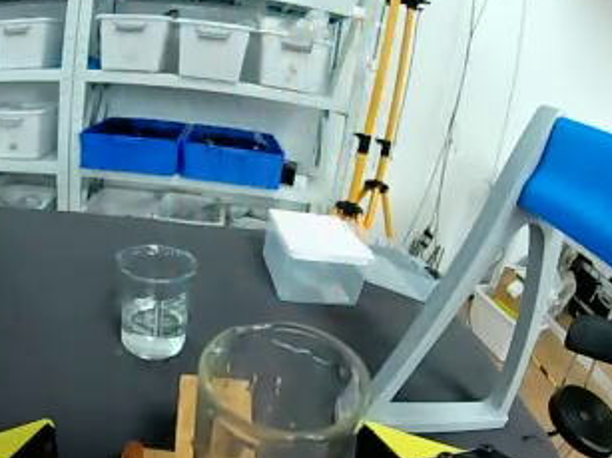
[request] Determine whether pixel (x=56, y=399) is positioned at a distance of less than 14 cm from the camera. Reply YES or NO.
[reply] NO.
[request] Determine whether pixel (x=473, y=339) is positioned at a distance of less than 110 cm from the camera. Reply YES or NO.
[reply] YES.
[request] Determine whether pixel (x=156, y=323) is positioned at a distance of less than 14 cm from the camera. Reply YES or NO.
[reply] NO.
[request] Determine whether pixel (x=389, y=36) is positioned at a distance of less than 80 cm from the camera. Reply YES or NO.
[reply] NO.
